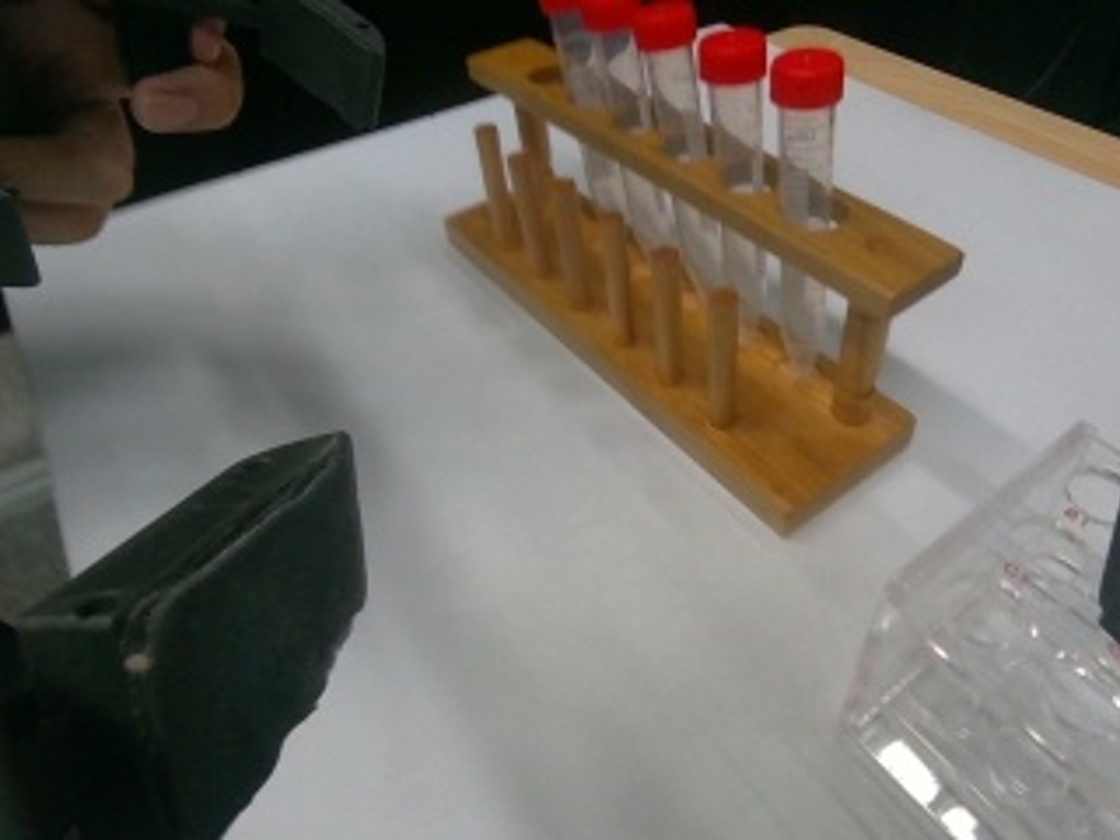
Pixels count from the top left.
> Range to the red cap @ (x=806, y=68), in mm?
Roughly 211 mm from the viewpoint.
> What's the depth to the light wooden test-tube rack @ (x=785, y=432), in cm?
I'd estimate 27.4 cm.
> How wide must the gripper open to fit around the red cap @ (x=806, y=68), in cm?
About 1.9 cm across.
